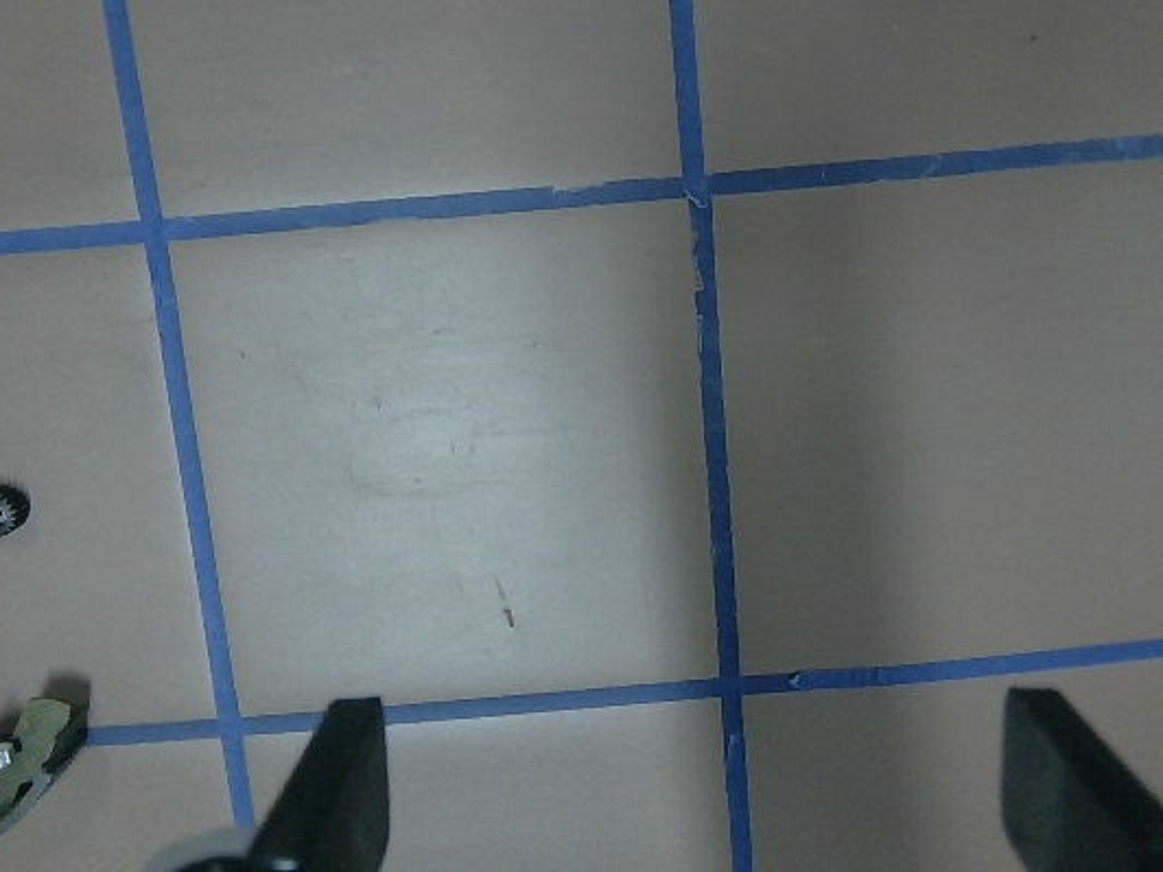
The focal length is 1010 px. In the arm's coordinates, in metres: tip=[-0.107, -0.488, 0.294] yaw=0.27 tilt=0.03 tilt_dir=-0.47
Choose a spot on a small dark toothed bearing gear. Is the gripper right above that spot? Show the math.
Small dark toothed bearing gear: pixel (3, 510)
Spot straight below the gripper: (627, 389)
Offset right in the picture ≈ -0.285 m
Offset up in the picture ≈ -0.048 m
Picture right, in the arm's axes = (cos(yaw), sin(yaw)) = (cos(0.27), sin(0.27)) = (0.964, 0.267)
Picture up, in the arm's axes = (-sin(yaw), cos(yaw)) = (-0.267, 0.964)
Move = offset right · picture right + offset up · picture up = -0.285 · (0.964, 0.267) + (-0.048) · (-0.267, 0.964) = (-0.262, -0.122) m
Target = tip + move = (-0.107, -0.488) + (-0.262, -0.122) = (-0.369, -0.610) m
Distance to move = √((-0.262)² + (-0.122)²) = 0.289 m
Lined up (within 0.02 m)? 0.289 ≥ 0.02, so no
